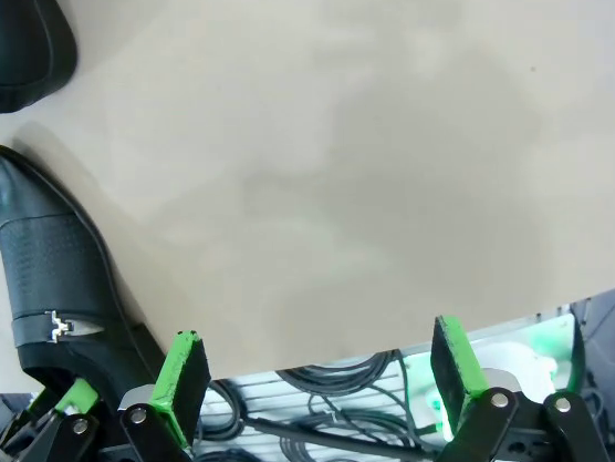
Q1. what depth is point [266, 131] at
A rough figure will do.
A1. 24 centimetres

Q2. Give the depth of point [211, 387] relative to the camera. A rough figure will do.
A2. 56 centimetres

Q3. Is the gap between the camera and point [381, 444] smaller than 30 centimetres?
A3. no

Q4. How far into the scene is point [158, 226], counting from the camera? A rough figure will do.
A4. 29 centimetres

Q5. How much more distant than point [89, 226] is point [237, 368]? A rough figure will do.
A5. 5 centimetres

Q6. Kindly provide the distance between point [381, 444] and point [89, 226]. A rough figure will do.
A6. 52 centimetres

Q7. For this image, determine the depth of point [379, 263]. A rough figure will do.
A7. 27 centimetres

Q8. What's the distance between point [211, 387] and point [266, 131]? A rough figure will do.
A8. 45 centimetres

